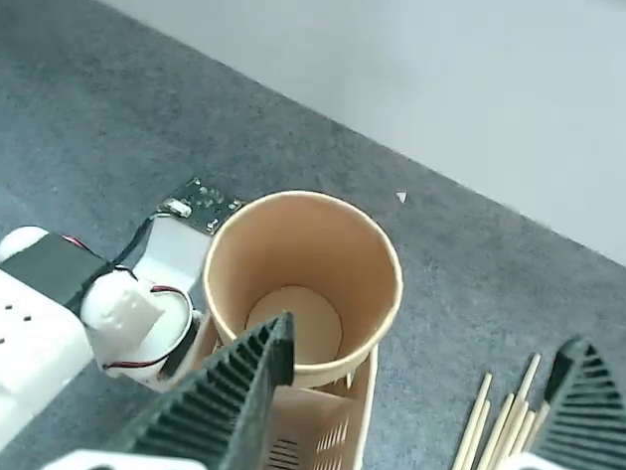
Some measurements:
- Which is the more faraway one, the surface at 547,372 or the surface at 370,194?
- the surface at 370,194
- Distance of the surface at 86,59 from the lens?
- ~45.4 cm
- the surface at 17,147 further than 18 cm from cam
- yep
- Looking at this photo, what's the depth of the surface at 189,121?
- ~42.9 cm
